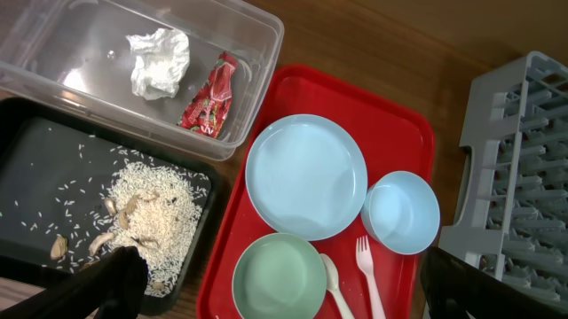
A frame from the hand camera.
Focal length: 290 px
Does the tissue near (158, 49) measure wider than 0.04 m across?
yes
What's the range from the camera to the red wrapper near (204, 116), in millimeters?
about 406 mm
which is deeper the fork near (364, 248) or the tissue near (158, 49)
the fork
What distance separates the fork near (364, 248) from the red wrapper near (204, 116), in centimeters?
about 30.3 cm
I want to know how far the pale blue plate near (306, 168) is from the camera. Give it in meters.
about 0.437 m
